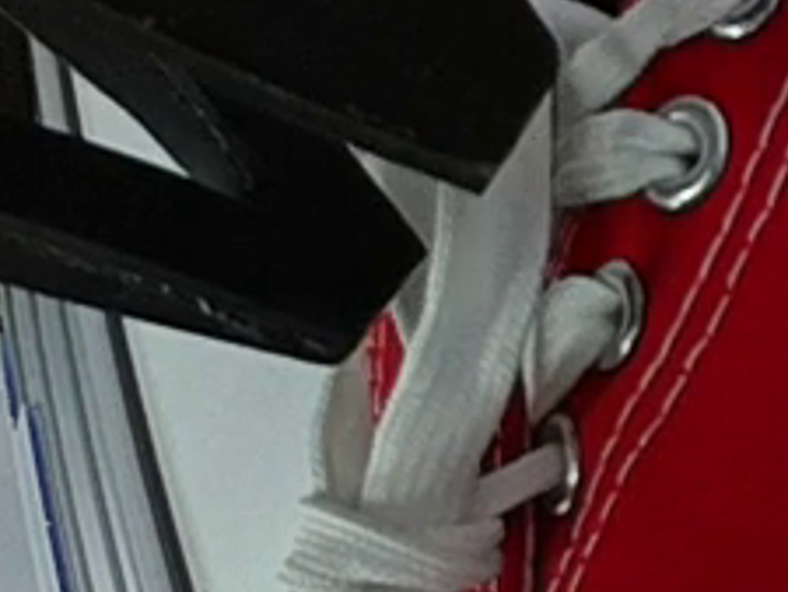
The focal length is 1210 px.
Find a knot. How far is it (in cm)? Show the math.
Location: (348, 555)
Endpoints: (296, 544), (494, 571)
Apparent size = √((494 - 296)² + (571 - 544)²) = 200 px
True size ≈ 1.8 cm
Depth = focal length × true size / apparent size = 1210 × 1.8 / 200 = 10.9 cm
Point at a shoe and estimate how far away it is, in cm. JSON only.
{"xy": [768, 387], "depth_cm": 9.8}
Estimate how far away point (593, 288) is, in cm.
10.6
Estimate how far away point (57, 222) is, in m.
0.088
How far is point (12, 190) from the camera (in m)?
0.087
